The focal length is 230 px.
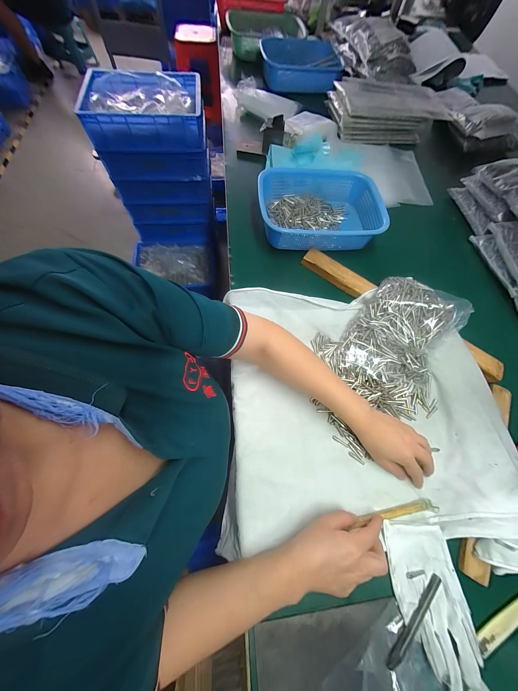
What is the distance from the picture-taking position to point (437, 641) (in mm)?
294

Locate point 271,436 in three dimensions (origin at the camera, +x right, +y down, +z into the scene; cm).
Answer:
(2.1, 15.2, 38.0)

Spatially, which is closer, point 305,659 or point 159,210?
point 305,659

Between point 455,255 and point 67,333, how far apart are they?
2.829 feet

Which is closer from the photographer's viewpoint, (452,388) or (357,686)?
(357,686)

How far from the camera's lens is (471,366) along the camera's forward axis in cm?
42.0

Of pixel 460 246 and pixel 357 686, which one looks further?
pixel 460 246

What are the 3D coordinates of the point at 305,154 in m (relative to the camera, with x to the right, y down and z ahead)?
(0.134, -0.545, 0.651)

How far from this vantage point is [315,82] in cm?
81.9

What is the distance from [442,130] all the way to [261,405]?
48.35 inches

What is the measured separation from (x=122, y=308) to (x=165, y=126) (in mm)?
981

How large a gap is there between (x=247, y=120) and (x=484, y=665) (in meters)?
1.266

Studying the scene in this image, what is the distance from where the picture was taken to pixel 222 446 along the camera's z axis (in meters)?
0.299

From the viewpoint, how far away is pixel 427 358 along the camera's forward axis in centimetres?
43.4

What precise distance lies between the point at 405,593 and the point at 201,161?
4.241 feet

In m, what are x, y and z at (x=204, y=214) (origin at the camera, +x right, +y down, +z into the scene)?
(-0.267, -0.643, 1.121)

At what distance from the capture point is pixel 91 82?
81.2 cm

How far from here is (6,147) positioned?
1621 mm

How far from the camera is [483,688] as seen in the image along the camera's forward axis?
285 mm

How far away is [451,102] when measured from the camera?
2.891 feet

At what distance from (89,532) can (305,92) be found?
130.1cm

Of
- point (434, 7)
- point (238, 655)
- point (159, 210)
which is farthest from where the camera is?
point (434, 7)

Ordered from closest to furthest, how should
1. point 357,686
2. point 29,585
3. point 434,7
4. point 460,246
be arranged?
point 29,585, point 357,686, point 460,246, point 434,7
